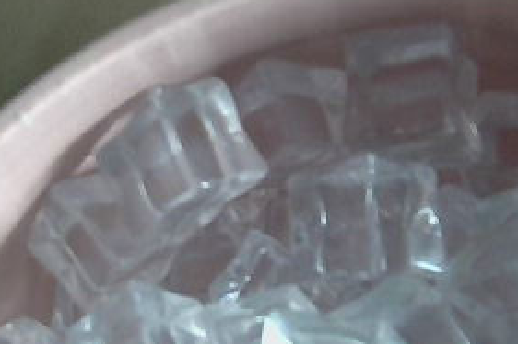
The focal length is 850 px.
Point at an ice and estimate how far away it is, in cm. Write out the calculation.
Pixel: (410, 76)
Edge pixels: (347, 94), (474, 94)
Size in the image = 474 - 347 = 127 px
Physical size ≈ 2.4 cm
Distance from the camera = focal length * physical size / size in the image = 850 * 2.4 / 127 = 16.1 cm
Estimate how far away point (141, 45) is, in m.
0.120
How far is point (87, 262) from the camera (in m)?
0.168
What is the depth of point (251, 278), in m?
0.171
